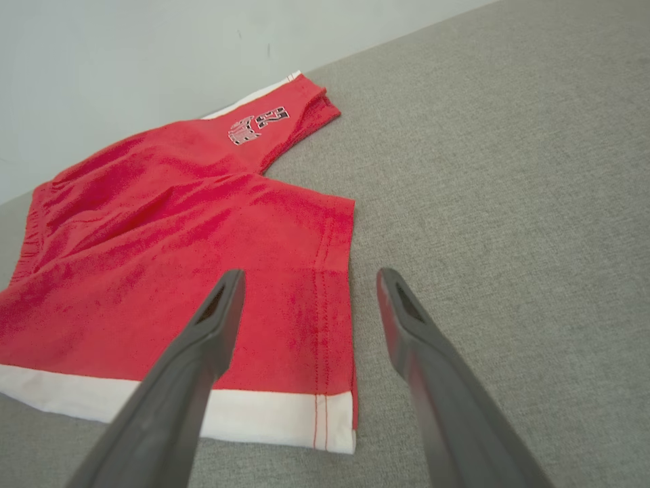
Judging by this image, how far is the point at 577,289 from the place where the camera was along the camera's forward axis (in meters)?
0.16

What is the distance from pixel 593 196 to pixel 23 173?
2.941ft

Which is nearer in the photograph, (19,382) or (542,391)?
(542,391)

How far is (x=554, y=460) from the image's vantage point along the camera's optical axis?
5.30 inches

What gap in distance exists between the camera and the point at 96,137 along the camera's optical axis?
23.77 inches

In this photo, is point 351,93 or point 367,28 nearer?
point 351,93

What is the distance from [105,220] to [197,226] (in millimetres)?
84

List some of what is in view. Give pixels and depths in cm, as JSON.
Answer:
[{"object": "shorts", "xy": [173, 230], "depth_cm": 24.2}]

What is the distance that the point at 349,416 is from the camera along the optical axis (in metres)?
0.15

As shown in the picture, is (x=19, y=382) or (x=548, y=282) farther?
(x=19, y=382)

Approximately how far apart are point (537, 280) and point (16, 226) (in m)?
0.53

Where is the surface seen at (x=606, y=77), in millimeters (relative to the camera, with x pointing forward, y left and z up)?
(229, -200, 118)

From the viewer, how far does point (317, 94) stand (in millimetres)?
289

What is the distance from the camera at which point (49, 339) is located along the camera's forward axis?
217 mm

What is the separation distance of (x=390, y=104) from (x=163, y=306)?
0.23 meters

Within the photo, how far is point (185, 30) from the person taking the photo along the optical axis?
0.50 m

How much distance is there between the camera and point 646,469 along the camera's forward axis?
0.13m

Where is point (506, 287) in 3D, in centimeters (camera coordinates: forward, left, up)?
(16.8, -9.2, -2.2)
